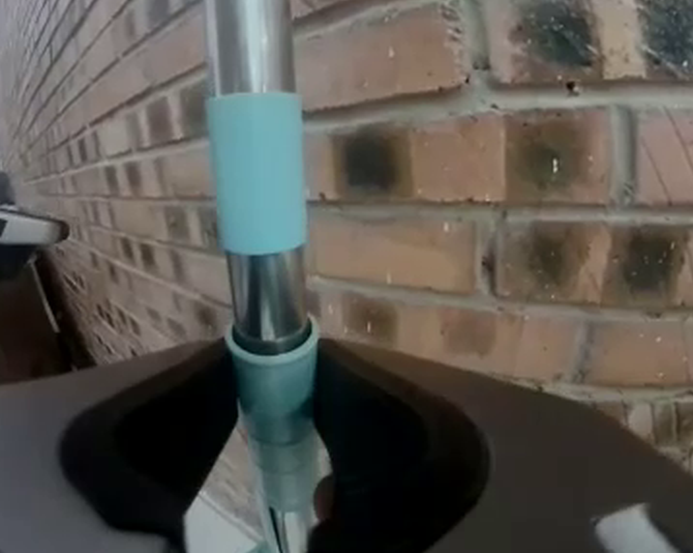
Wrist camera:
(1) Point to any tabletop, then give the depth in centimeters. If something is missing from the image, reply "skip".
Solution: skip
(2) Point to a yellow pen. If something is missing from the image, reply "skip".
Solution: skip
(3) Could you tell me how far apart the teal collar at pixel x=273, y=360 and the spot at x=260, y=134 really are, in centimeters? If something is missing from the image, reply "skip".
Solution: roughly 6.8 cm
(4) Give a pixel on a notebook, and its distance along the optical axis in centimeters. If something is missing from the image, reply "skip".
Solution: skip
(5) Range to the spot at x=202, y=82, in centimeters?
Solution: roughly 19.1 cm
